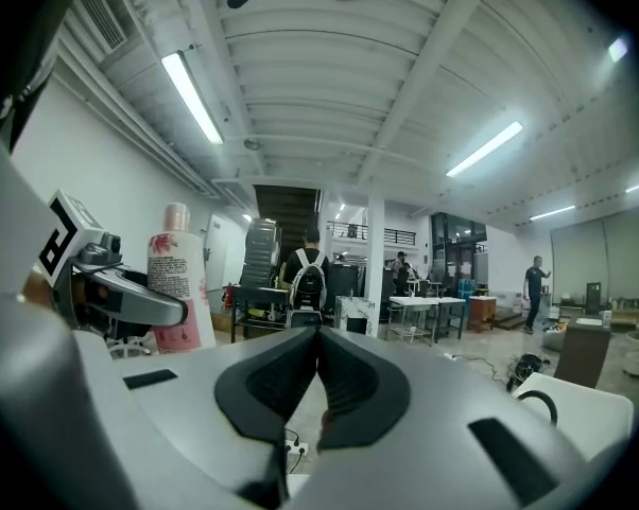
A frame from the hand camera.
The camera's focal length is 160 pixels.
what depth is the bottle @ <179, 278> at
I'd estimate 0.13 m.
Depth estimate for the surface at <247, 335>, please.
Close to 2.33 m.
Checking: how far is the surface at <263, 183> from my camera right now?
The camera is 2.70 m from the surface at <263, 183>.
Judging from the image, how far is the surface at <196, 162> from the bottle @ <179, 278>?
They're about 3.52 m apart.
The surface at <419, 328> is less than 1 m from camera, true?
nope
